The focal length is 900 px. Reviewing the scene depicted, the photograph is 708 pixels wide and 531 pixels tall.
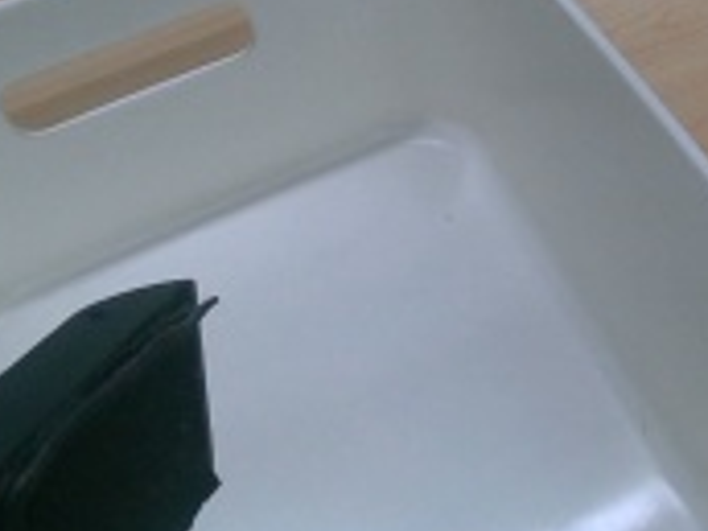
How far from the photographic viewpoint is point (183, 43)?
35.4cm

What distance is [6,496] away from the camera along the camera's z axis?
0.065m

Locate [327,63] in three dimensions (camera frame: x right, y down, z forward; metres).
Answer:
(-0.007, -0.062, 0.278)

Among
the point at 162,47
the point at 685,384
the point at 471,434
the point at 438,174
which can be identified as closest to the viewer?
the point at 685,384

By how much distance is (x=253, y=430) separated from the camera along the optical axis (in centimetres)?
26.7

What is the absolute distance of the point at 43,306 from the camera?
30.4cm

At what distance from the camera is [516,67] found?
0.801ft

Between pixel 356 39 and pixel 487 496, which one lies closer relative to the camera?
pixel 487 496

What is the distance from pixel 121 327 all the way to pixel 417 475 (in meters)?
0.176

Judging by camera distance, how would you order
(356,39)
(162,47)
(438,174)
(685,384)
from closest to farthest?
1. (685,384)
2. (356,39)
3. (438,174)
4. (162,47)

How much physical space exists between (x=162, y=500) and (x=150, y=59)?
0.290 metres

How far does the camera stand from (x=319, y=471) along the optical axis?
0.840 feet

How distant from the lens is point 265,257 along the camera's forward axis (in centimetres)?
29.7

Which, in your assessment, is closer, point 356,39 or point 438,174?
point 356,39

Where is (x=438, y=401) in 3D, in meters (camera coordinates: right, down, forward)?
(0.025, 0.040, 0.260)

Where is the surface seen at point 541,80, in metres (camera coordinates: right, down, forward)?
(0.050, -0.049, 0.231)

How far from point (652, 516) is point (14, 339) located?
20.2 centimetres

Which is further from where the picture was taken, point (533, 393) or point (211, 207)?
point (211, 207)

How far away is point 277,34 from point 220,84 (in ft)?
0.076

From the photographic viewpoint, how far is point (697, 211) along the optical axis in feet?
0.590

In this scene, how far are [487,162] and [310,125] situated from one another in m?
0.059

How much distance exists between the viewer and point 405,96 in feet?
0.985

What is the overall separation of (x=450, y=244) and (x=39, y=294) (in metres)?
0.135
